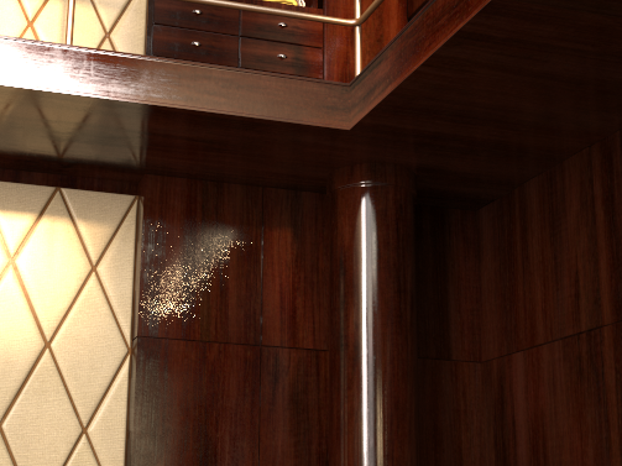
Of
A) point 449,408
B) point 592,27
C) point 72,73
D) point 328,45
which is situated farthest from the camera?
point 328,45

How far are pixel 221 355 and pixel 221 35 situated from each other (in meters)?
1.34

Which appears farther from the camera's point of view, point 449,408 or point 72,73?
point 449,408

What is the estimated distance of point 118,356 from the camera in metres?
3.89

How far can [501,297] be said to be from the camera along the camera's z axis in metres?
4.20

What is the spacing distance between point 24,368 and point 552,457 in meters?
1.83

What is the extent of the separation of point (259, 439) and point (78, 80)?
1.44 meters

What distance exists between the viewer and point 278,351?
4014 millimetres

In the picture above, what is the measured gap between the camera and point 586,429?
360 cm

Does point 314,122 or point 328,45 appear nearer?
point 314,122

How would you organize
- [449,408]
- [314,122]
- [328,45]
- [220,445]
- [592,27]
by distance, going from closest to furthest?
[592,27], [314,122], [220,445], [449,408], [328,45]

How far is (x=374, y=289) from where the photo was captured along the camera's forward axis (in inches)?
149

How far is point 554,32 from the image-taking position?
2.94 meters

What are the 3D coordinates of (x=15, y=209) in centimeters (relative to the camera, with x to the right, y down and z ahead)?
(-107, -9, 390)

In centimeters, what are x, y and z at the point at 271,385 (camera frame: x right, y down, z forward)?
(-14, 55, 397)

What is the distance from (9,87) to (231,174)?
1.03 m

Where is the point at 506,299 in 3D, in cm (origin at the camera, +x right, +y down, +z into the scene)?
(72, 25, 416)

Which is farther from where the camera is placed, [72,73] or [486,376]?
[486,376]

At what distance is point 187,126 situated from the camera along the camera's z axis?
140 inches

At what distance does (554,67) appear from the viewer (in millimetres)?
3143

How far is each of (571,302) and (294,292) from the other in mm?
986

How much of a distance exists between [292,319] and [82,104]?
1.18 meters

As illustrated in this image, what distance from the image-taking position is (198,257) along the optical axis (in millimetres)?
3998
